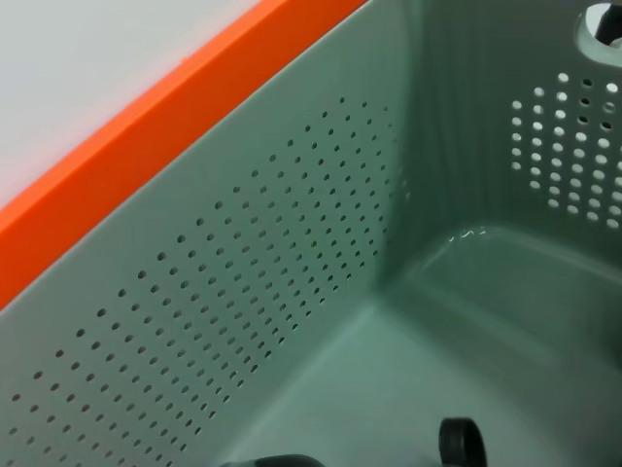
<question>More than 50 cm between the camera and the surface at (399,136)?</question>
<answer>nope</answer>
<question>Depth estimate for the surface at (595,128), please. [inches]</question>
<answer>The depth is 10.2 in.</answer>
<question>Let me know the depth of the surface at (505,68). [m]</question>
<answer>It's roughly 0.261 m from the lens.</answer>
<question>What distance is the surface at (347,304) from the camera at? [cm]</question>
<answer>Looks like 33.2 cm.</answer>
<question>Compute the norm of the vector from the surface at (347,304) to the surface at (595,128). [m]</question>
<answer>approx 0.151 m</answer>
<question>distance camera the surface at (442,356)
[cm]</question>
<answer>Approximately 31.5 cm.</answer>
